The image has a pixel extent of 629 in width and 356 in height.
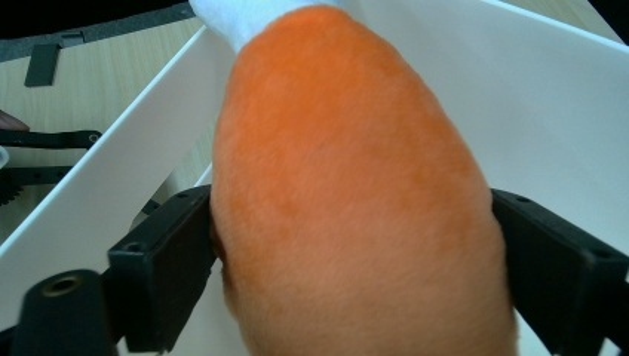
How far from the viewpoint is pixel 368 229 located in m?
0.062

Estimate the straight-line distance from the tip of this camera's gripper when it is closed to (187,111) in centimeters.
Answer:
6.7

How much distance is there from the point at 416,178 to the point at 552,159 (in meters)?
0.142

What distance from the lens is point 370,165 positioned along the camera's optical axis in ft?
0.212

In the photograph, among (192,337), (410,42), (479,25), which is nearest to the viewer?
(479,25)

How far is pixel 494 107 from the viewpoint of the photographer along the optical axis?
159 millimetres

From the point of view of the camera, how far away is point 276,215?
0.211 ft

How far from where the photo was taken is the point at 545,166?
171mm

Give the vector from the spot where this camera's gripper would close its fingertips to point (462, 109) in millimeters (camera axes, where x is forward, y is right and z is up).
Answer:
(58, 70, 43)

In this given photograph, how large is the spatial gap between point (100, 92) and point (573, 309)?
336 millimetres

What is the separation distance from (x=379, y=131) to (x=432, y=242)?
2.5 cm

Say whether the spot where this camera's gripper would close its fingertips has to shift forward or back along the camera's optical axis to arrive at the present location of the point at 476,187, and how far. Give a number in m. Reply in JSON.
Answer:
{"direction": "back", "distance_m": 0.040}

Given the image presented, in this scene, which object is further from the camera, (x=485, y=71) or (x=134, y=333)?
(x=485, y=71)

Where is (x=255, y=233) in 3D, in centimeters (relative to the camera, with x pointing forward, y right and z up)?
(6.6, -1.2, -1.1)

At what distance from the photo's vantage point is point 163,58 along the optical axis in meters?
0.294

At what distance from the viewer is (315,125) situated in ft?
0.217

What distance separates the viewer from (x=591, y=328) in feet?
0.201

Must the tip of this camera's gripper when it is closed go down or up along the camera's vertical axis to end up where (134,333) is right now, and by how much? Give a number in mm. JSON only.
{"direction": "down", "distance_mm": 25}

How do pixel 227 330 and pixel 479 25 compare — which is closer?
pixel 479 25

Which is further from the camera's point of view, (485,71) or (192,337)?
(192,337)

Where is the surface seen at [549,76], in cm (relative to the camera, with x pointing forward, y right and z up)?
(13.1, 9.7, 4.2)

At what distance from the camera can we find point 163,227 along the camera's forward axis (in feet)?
0.230

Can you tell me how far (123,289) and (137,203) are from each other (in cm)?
6.8

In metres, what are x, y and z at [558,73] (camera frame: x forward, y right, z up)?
(0.128, 0.098, 0.042)

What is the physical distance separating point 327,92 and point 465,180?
0.036m

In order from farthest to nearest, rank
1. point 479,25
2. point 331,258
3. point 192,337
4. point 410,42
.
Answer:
point 192,337
point 410,42
point 479,25
point 331,258
